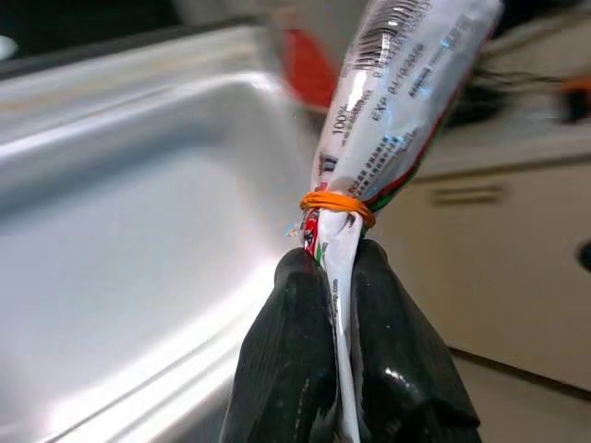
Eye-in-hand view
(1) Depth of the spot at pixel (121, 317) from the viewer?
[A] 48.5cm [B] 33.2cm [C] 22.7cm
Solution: C
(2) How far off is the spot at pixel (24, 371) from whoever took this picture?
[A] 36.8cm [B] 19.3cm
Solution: B
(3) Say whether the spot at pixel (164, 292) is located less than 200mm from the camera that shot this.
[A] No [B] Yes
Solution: A
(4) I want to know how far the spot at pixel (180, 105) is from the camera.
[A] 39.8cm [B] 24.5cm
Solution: B
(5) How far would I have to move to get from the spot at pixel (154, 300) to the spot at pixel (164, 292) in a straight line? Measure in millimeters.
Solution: 8mm
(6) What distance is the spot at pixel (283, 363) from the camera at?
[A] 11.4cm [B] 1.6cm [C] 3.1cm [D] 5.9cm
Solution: D
